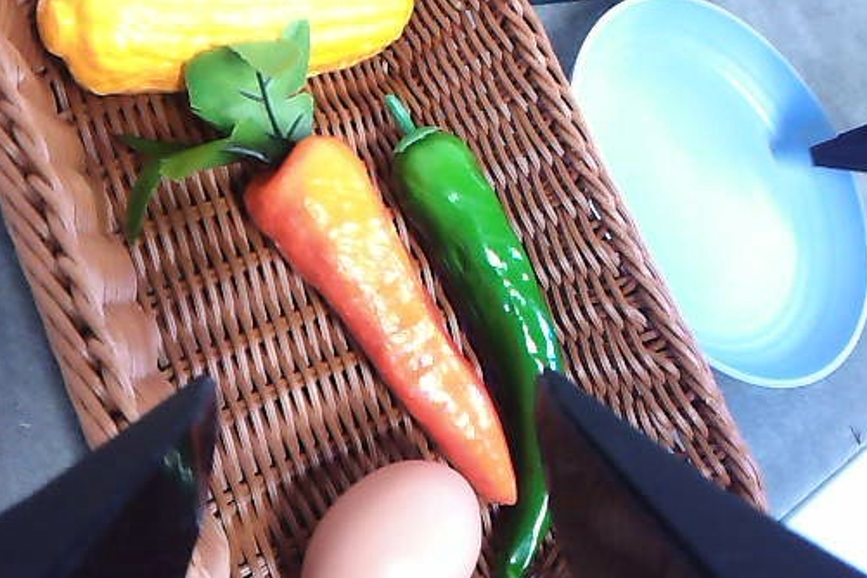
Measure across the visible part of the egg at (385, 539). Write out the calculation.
Actual size ≈ 5.2 cm
Opposite edges: (310, 539), (480, 539)
Size in pixels = 480 - 310 = 170 px
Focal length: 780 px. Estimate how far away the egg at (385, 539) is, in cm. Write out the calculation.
Distance from the camera = focal length × actual size / size in pixels = 780 × 5.2 / 170 = 23.9 cm
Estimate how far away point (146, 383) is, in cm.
21.2
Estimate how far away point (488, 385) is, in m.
0.30
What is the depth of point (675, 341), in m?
0.28
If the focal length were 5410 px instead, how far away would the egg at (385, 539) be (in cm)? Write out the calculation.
Distance from the camera = focal length × actual size / size in pixels = 5410 × 5.2 / 170 = 165.5 cm
